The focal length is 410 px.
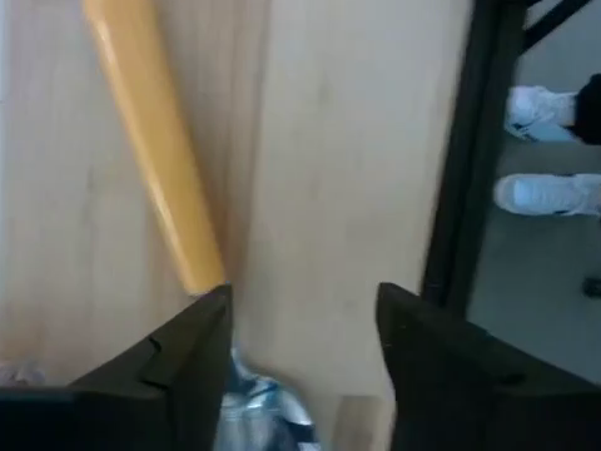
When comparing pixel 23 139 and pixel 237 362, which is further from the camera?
pixel 237 362

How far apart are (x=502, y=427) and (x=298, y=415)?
9.4cm

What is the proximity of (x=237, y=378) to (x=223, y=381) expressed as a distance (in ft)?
0.158

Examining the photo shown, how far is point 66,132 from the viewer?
11.8cm

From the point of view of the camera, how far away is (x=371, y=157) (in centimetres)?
13.7

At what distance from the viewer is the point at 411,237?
145mm

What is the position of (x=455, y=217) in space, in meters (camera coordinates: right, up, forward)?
(0.054, 0.003, 0.146)

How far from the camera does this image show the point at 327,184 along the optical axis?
0.136 m

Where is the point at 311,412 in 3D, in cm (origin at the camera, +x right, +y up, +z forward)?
(0.4, -6.9, 14.9)

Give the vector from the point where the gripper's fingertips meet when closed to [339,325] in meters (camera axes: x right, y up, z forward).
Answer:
(0.012, -0.015, 0.035)

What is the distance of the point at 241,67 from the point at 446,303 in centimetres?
10.8

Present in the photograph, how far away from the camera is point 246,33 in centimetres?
12.3

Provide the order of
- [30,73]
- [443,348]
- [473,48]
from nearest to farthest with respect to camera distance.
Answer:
[443,348]
[30,73]
[473,48]

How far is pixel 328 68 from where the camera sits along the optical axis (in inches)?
5.12

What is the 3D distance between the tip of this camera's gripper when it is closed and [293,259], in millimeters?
30

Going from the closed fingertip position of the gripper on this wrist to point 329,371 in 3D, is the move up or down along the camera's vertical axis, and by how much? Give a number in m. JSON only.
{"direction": "down", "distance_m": 0.033}

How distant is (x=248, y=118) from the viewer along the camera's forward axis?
0.419 ft

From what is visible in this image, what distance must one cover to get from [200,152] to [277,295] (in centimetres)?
5.4

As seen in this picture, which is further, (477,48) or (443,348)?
(477,48)

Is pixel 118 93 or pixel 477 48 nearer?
pixel 118 93

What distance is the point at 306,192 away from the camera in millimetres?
135

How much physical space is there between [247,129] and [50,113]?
0.060 meters

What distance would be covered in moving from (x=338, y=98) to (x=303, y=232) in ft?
0.147

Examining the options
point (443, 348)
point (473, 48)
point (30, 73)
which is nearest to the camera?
point (443, 348)

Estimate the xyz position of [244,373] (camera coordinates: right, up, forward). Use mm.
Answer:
(-19, -51, 138)

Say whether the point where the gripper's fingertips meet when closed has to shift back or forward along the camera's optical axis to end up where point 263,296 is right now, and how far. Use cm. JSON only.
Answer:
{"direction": "forward", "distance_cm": 2.8}

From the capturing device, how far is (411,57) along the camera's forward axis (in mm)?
134
